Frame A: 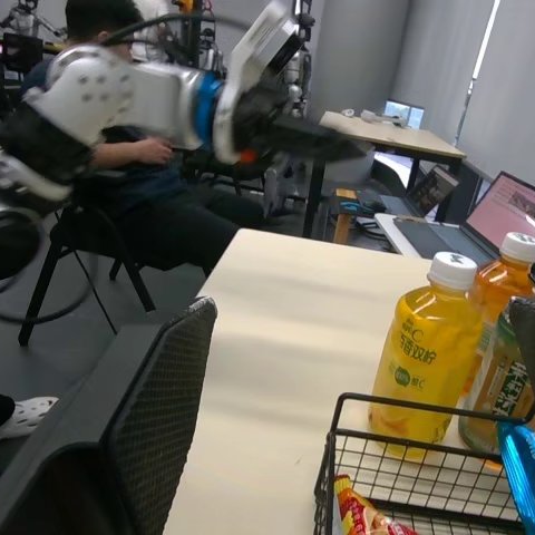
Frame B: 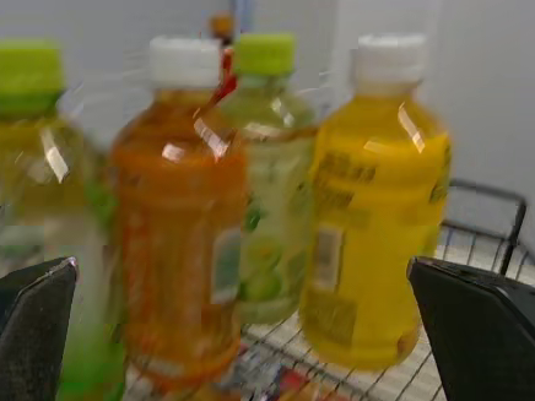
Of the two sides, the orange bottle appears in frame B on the left.
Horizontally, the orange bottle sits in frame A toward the right.
